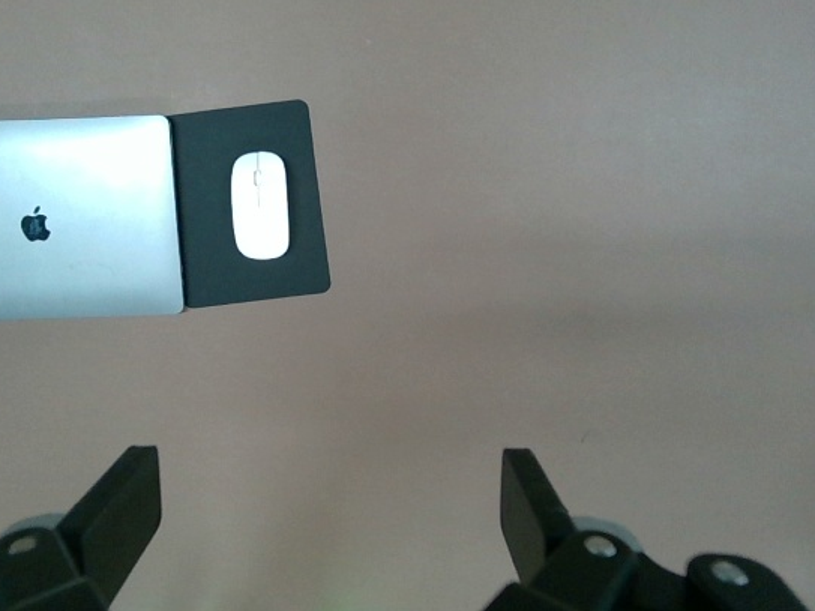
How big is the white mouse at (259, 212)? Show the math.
Physical size ≈ 11.3 cm
Edges: (256, 152), (262, 258)
Size in pixels = √((262 − 256)² + (258 − 152)²) = 106 px
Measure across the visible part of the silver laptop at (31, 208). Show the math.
Physical size ≈ 20.9 cm
Edges: (28, 120), (35, 316)
Size in pixels = √((35 − 28)² + (316 − 120)²) = 196 px
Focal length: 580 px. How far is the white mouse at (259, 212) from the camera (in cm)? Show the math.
Distance = focal length × physical size / size in pixels = 580 × 11.3 / 106 = 61.8 cm
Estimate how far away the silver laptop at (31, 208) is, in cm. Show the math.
Distance = focal length × physical size / size in pixels = 580 × 20.9 / 196 = 61.8 cm
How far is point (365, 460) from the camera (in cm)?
67.0
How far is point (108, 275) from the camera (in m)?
0.62
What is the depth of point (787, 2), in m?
0.61
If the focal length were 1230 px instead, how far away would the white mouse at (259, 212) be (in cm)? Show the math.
Distance = focal length × physical size / size in pixels = 1230 × 11.3 / 106 = 131.1 cm
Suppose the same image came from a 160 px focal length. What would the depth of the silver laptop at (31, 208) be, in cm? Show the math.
Distance = focal length × physical size / size in pixels = 160 × 20.9 / 196 = 17.1 cm
